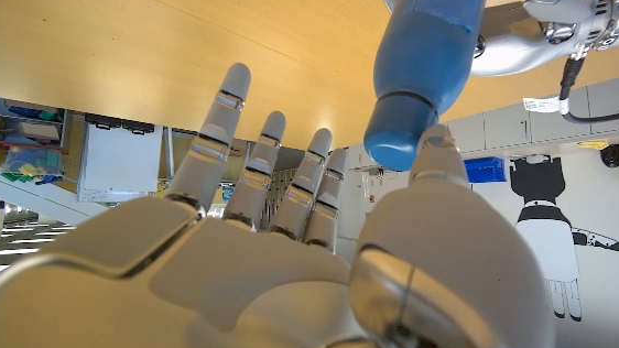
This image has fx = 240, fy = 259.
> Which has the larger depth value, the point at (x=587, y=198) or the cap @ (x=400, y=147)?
The point at (x=587, y=198) is more distant.
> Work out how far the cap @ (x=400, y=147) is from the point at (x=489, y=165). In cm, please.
It's about 359.8 centimeters.
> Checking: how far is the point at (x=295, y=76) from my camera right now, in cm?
Close to 78.8 centimeters.
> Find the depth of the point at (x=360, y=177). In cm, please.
542.7 centimeters.
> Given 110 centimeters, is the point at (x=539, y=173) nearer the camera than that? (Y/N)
N.
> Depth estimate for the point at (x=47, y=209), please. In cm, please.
432.1 centimeters from the camera.
